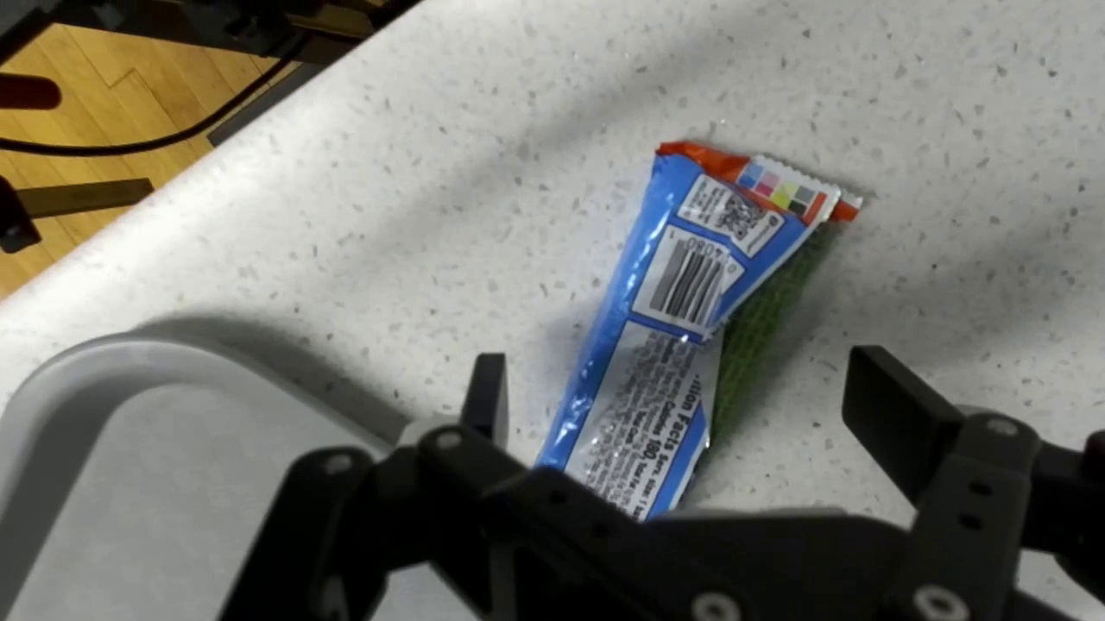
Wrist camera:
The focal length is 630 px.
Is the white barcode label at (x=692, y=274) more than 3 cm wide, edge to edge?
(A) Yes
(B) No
(B) No
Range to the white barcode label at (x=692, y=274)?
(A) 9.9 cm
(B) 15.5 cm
(B) 15.5 cm
